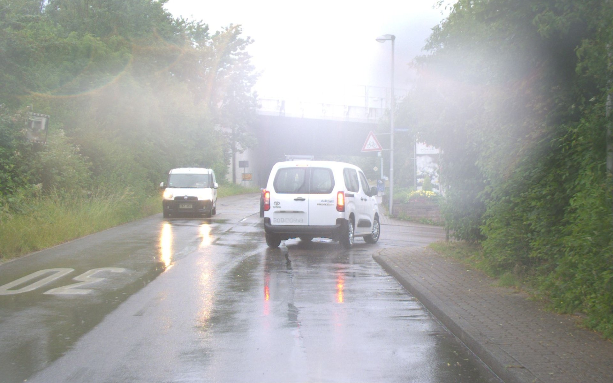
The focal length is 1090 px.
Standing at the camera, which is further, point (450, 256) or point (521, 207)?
point (450, 256)

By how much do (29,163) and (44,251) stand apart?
5712 mm

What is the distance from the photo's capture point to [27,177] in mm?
26416

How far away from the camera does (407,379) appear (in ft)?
27.0

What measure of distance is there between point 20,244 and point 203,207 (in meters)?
18.2

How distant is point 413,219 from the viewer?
122 feet

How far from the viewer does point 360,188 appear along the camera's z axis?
21859 mm

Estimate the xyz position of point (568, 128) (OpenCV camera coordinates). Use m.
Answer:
(2.87, -0.64, 11.91)

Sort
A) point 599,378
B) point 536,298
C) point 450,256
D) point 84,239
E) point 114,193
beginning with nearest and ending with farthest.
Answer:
point 599,378
point 536,298
point 450,256
point 84,239
point 114,193

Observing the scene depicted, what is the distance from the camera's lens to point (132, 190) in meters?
34.7

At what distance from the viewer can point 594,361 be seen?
8.14 meters

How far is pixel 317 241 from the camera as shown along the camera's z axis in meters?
22.0

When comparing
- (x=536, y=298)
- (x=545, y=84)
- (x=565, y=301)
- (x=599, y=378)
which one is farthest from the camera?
(x=545, y=84)

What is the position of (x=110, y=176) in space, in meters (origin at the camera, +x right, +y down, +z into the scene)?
(-6.09, -0.36, 34.47)

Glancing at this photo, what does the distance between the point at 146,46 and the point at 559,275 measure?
46.0 meters

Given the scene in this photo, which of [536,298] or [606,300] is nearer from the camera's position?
[606,300]

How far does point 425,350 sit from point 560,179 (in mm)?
3376

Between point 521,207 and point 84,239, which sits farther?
point 84,239

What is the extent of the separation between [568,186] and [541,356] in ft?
12.9

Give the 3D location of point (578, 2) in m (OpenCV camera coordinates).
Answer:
(2.29, -1.54, 9.13)

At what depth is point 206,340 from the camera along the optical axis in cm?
1001

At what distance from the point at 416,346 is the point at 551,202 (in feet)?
10.9

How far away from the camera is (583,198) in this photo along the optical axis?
38.6ft
